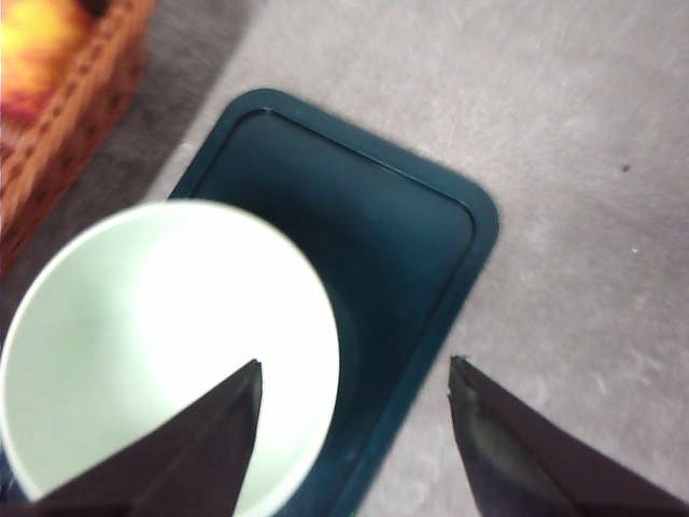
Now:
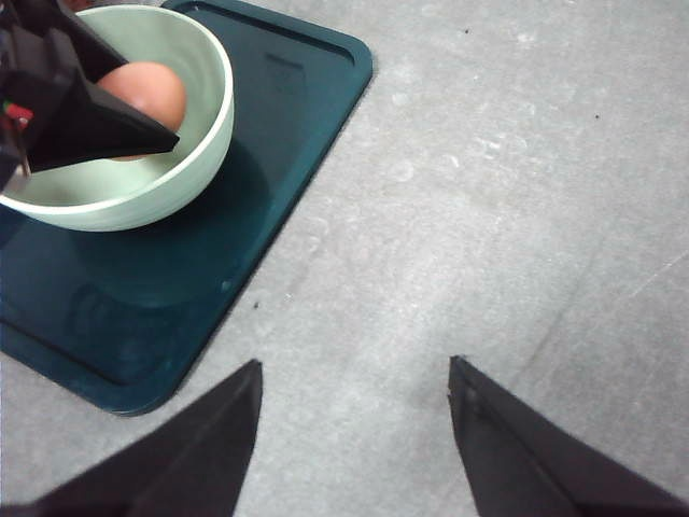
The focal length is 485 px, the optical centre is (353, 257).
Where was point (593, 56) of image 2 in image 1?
out of view
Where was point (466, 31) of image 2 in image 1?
[625, 169]
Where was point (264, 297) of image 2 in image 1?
out of view
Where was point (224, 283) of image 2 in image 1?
out of view
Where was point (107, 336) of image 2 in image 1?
out of view
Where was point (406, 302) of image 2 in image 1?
out of view
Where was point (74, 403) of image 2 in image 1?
out of view
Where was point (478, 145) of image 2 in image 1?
[632, 362]
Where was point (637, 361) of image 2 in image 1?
out of view
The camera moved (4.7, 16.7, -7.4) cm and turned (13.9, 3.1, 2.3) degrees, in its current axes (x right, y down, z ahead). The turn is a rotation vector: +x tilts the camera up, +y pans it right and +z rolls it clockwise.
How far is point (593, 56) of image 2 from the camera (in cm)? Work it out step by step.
Same point in image 1: out of view, so can't triangulate
Depth by eye ~ 32.4 cm
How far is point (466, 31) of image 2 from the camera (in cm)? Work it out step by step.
Same point in image 1: (625, 169)
Lens distortion: small
With the camera's turn undone = (625, 169) rotated by (-13.9, -3.1, -2.3) degrees = (586, 279)
Disparity in y = 279 - 31 = 248 px
Pixels from centre = 279 - 257 = 22 px
Depth = (focal length * move down - pixels from centre * move ahead) / disparity = (485 * 16.7 - 22 * (-7.4)) / 248 = (8099.5 - (-162.8)) / 248 = 8262.3 / 248 = 33.3 cm
